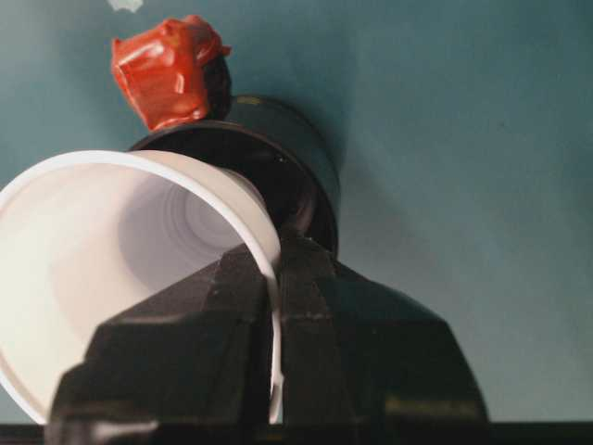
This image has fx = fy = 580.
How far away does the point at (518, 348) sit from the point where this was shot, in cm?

about 25.3 centimetres

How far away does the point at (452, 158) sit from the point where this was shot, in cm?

about 22.3 centimetres

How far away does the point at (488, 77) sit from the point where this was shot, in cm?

about 21.0 centimetres

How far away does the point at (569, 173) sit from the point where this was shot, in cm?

about 22.2 centimetres

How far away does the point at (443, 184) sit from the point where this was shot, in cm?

about 22.7 centimetres

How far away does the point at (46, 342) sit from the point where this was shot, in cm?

about 13.2 centimetres

